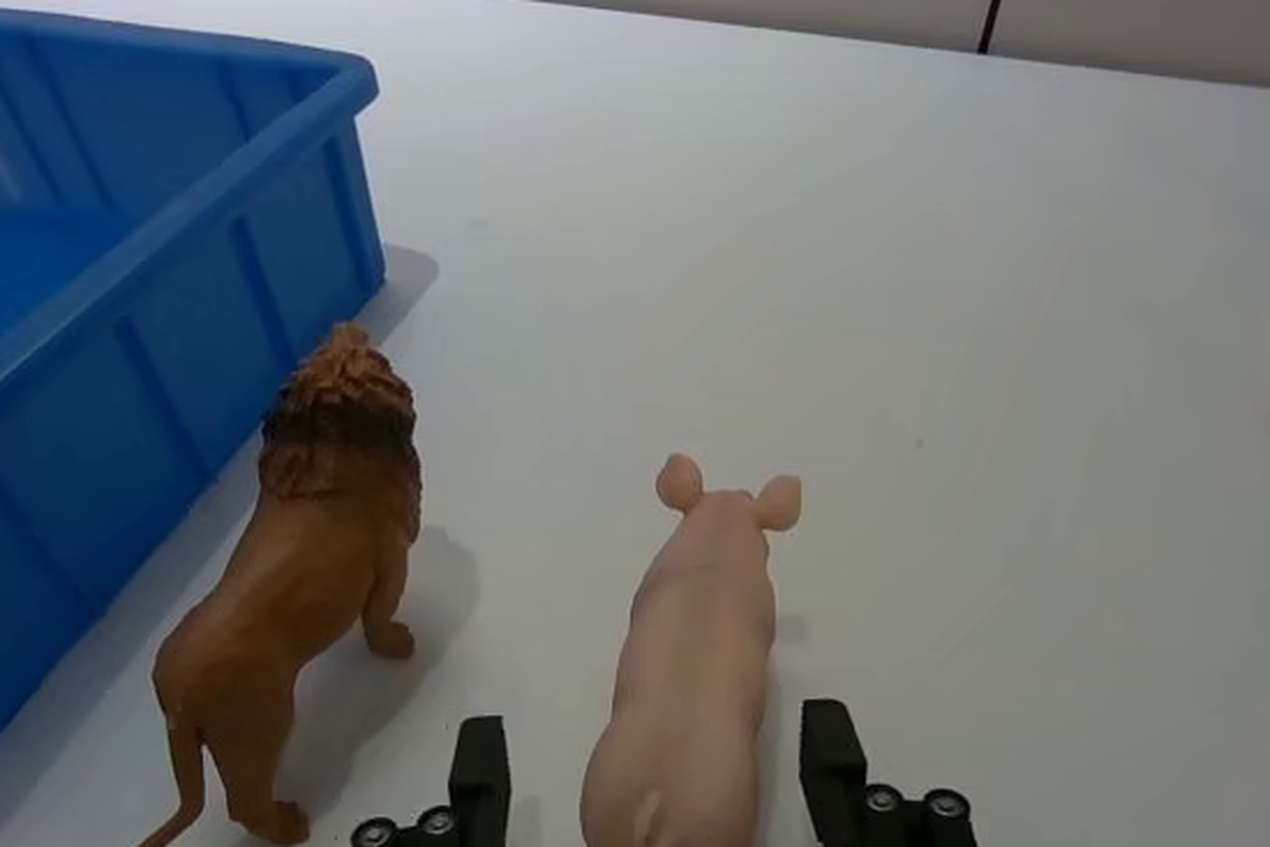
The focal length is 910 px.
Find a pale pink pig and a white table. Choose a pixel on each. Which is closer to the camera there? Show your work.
Pale pink pig: pixel (691, 672), depth ≈ 16.0 cm
White table: pixel (1049, 301), depth ≈ 31.1 cm
Compare the depths: 16.0 < 31.1
Closer: pale pink pig
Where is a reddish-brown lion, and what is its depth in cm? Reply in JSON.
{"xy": [312, 603], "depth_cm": 17.2}
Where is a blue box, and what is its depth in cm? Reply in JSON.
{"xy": [105, 301], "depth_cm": 19.4}
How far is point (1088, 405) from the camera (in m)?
0.275
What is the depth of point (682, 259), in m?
0.330
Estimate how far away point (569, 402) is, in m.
0.277
